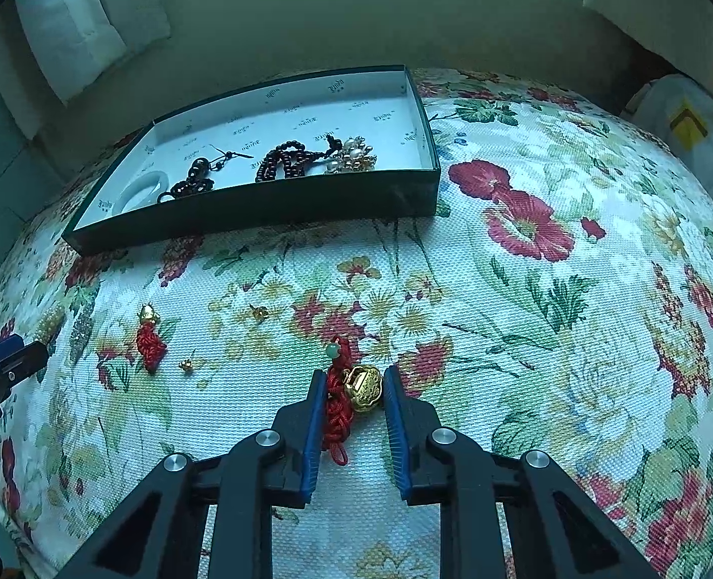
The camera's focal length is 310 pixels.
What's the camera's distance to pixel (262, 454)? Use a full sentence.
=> From the viewpoint of this photo, pixel (262, 454) is 69 mm away.
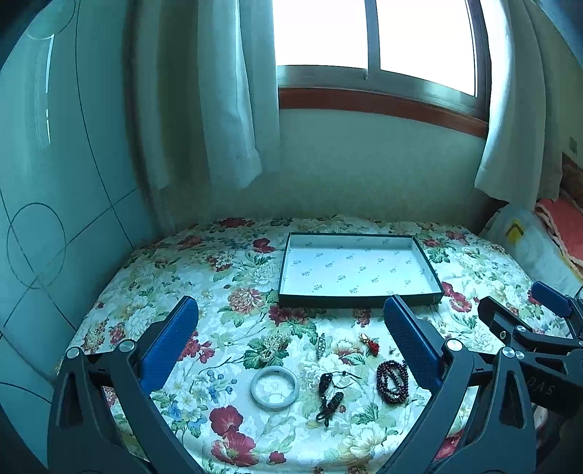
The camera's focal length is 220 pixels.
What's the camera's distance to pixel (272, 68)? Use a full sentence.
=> From the viewpoint of this photo, pixel (272, 68) is 474 mm away.
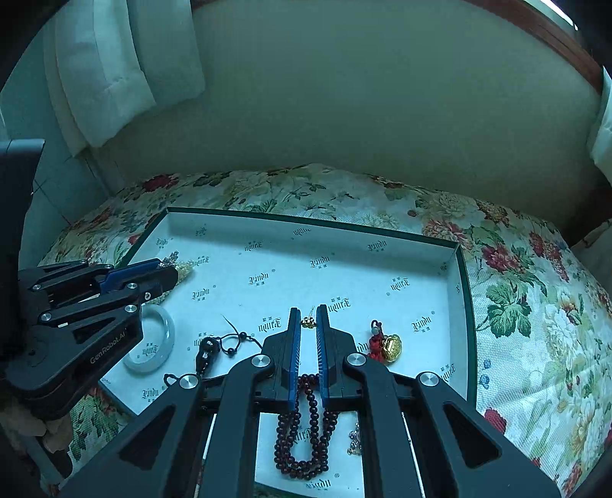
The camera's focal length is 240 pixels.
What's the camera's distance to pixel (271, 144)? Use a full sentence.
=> From the viewpoint of this photo, pixel (271, 144) is 390 mm away.
